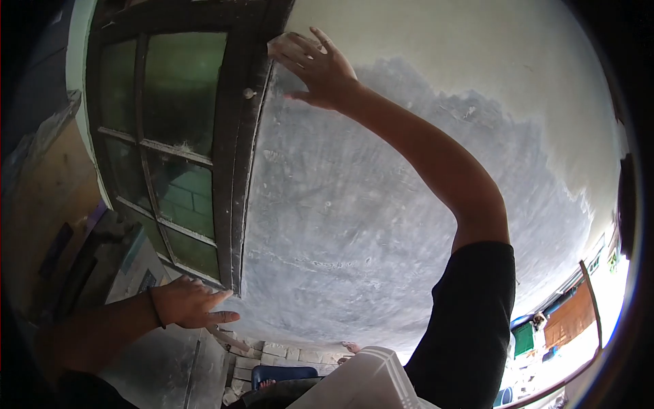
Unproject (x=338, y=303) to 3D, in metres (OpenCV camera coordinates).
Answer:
(0.104, 0.436, 0.866)

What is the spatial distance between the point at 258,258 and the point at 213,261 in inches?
10.20

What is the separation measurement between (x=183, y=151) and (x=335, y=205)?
0.434 meters

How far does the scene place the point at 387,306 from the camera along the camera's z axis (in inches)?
33.62

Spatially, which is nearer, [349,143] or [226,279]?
[349,143]

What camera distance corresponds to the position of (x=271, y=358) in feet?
4.728

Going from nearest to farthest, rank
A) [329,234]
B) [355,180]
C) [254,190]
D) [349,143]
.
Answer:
[349,143], [355,180], [254,190], [329,234]

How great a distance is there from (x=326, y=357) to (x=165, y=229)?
169.2 centimetres

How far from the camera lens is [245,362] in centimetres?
132.8

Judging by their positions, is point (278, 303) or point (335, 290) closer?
point (335, 290)

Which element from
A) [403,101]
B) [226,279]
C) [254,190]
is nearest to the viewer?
[403,101]

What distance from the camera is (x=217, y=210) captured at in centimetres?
59.0

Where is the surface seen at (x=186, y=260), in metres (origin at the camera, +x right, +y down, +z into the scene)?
(-0.645, 0.269, 0.884)

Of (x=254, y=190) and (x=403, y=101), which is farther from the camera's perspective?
(x=254, y=190)

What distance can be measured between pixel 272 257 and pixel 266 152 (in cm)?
38.2

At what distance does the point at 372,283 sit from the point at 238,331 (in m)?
1.465

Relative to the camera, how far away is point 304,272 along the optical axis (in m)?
0.725

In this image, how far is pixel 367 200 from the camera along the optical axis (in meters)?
0.487

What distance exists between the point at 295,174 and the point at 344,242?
0.822 feet

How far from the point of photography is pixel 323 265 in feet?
2.231

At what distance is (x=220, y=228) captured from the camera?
2.101 ft

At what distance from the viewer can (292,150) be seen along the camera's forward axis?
1.423 feet

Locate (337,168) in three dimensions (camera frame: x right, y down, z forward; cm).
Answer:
(4.7, -8.2, 44.6)
